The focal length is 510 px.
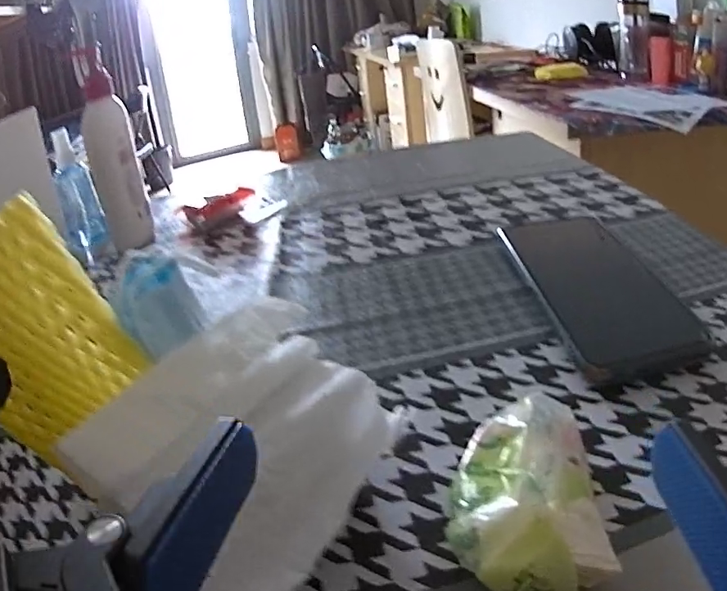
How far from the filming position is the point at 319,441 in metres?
0.17

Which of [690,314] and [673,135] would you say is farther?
[673,135]

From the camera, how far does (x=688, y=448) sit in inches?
3.32

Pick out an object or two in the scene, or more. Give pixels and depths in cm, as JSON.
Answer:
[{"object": "green tissue pack", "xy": [526, 512], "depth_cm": 13.6}, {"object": "dark phone", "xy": [604, 300], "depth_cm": 24.8}, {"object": "blue spray bottle", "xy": [72, 197], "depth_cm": 46.3}]

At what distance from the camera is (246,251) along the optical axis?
40.4 cm

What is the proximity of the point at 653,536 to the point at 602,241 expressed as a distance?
0.21m

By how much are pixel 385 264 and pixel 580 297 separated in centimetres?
13.9

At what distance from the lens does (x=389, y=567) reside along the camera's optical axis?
15.8cm

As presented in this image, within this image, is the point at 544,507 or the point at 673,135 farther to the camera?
the point at 673,135

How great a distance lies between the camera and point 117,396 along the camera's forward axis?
6.28 inches

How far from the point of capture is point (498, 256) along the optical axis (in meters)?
0.33

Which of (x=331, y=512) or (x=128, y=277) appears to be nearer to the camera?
(x=331, y=512)

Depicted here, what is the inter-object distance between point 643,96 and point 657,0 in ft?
1.43

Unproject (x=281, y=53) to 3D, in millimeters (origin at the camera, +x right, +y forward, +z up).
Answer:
(-670, 3401, 1771)

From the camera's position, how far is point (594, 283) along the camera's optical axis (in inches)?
10.35

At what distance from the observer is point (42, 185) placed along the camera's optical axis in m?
0.40

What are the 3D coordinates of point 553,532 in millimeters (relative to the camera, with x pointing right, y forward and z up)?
(54, 129, -71)

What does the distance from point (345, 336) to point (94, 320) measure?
147 millimetres
